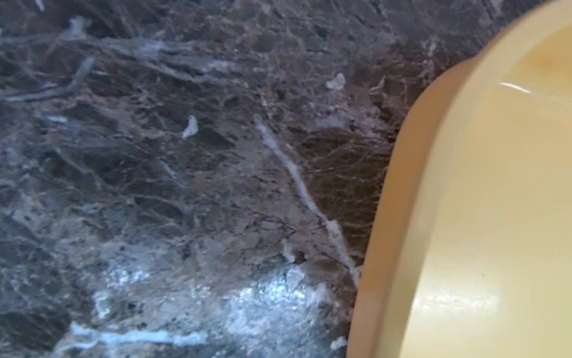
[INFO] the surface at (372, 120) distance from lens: 14 centimetres
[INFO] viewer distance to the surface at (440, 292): 15 centimetres
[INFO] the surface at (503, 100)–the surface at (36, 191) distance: 15 centimetres
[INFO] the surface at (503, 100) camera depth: 14 centimetres
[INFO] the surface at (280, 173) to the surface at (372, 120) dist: 4 centimetres
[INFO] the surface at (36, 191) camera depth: 15 centimetres
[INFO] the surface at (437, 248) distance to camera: 15 centimetres
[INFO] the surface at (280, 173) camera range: 15 centimetres
